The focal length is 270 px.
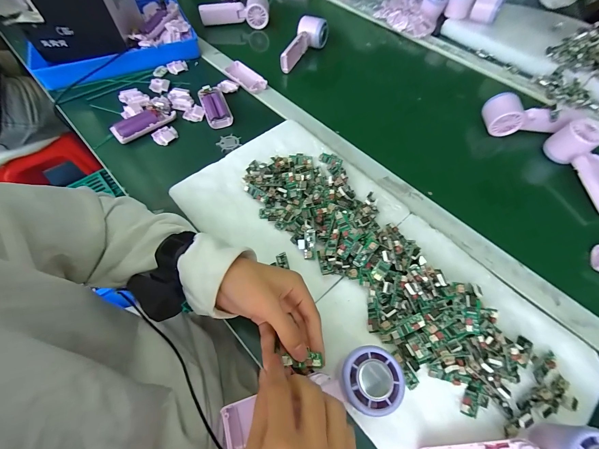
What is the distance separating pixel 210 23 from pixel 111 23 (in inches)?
9.67

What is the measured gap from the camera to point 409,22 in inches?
26.58

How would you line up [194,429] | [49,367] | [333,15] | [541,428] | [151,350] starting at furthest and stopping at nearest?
[333,15] → [151,350] → [194,429] → [541,428] → [49,367]

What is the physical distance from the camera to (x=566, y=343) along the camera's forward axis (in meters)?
0.313

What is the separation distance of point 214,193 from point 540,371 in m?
0.455

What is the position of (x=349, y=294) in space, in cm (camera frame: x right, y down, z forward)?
(6.2, 8.7, 33.8)

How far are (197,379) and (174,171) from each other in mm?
307

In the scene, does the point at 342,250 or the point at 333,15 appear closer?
the point at 342,250

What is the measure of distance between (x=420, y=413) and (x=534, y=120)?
0.522 meters

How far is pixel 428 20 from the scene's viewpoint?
66.5 centimetres

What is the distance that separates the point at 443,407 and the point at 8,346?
1.237 ft

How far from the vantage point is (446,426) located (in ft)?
0.898

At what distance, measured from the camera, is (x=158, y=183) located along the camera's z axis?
0.428 m

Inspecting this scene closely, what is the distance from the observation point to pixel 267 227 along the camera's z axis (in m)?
0.383

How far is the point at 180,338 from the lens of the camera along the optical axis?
40.0 centimetres

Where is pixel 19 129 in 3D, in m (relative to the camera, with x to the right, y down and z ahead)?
(-0.760, -0.258, 0.742)

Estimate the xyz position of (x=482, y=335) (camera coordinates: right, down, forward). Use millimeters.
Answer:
(200, 121, 298)

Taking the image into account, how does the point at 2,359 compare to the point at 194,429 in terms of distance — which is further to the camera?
the point at 194,429

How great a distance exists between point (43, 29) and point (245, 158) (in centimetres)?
46.1

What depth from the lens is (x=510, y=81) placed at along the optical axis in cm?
59.8

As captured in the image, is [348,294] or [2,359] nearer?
[2,359]

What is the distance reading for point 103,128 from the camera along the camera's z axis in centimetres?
53.6

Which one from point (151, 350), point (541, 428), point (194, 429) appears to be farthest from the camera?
point (151, 350)
